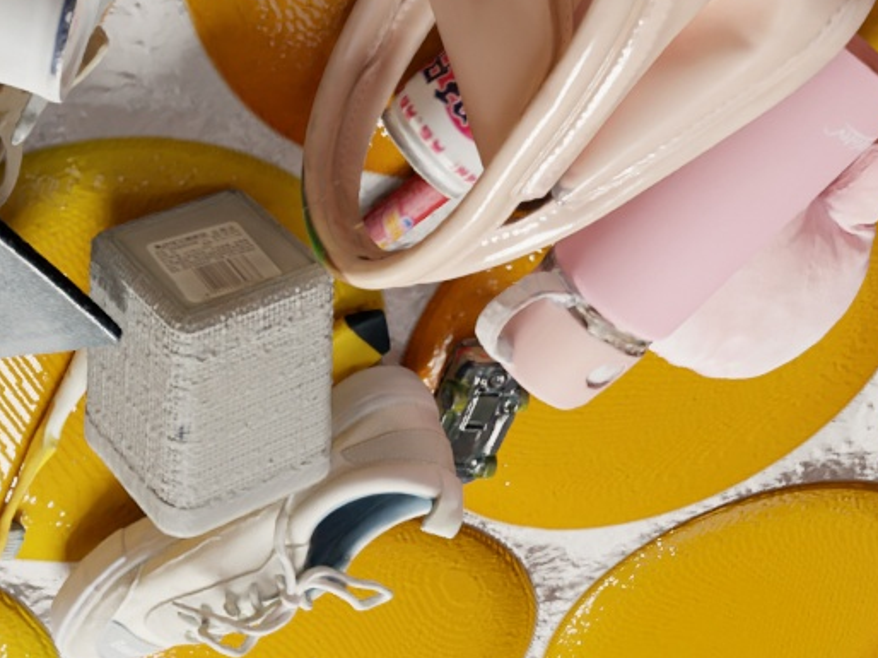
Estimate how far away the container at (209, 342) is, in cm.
68.0
